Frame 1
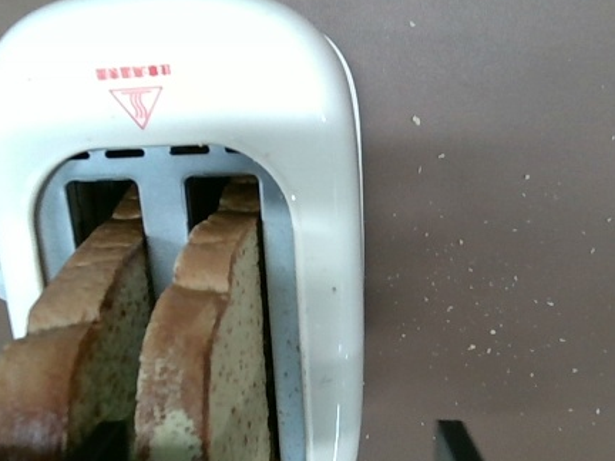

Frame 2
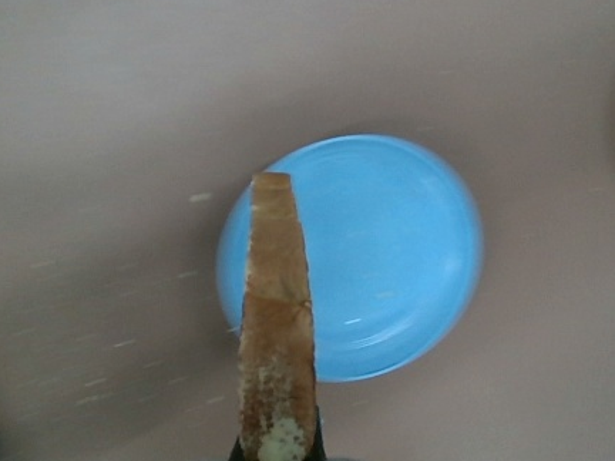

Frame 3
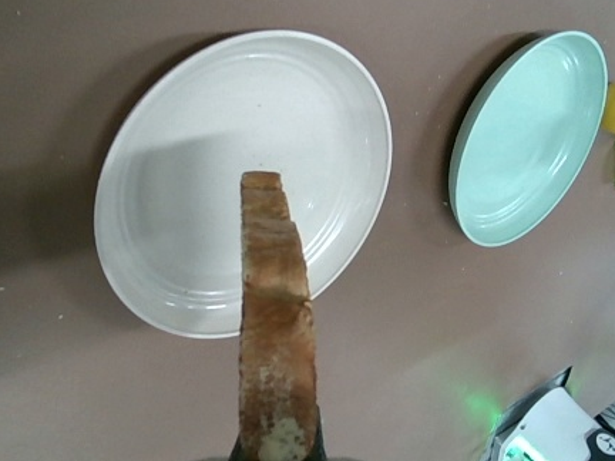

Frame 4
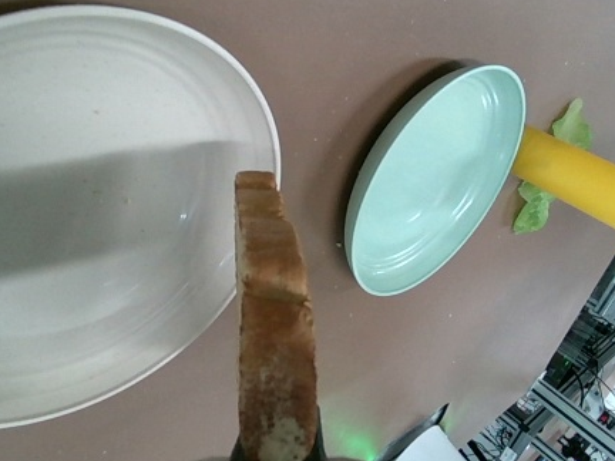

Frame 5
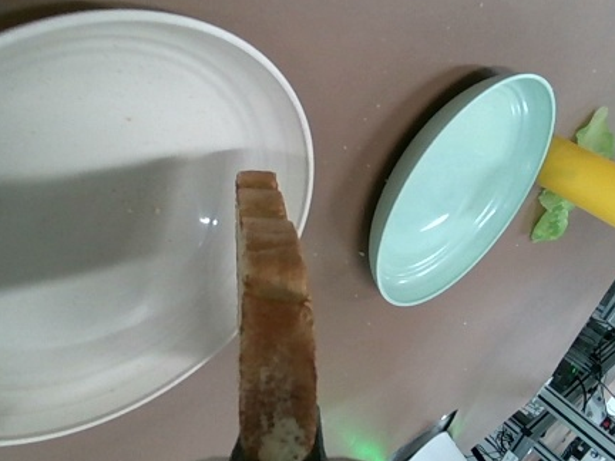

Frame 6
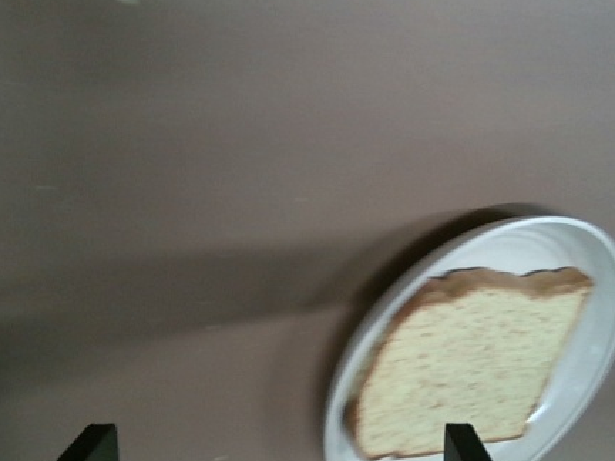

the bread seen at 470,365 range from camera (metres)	0.296
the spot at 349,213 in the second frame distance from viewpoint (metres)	0.426
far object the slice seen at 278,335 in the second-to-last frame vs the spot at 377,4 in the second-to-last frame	spot at 377,4 in the second-to-last frame
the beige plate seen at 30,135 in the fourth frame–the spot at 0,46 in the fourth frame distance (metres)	0.040
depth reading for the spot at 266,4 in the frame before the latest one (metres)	0.238
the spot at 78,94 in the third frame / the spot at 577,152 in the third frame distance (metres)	0.467
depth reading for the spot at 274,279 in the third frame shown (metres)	0.151
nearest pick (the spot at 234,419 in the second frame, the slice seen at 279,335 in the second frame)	slice seen at 279,335 in the second frame
